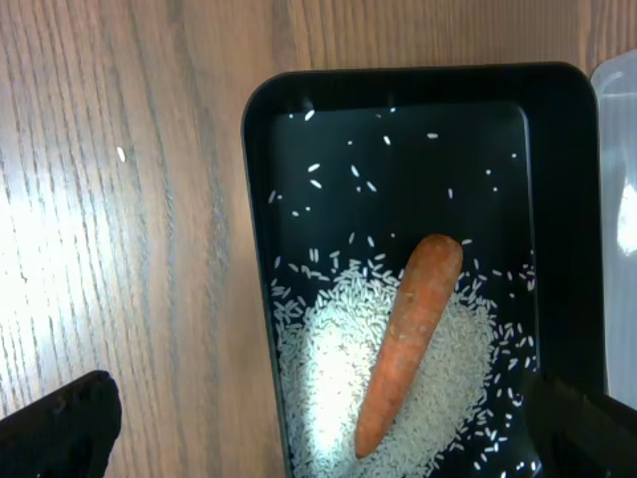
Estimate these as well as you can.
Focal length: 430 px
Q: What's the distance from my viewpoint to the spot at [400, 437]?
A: 257 mm
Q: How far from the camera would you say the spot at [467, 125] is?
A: 250 mm
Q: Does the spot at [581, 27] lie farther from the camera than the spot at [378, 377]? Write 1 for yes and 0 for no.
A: 1
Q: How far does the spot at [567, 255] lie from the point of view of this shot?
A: 252 mm
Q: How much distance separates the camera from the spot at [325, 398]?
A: 242 mm
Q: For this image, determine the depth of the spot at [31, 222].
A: 202 mm
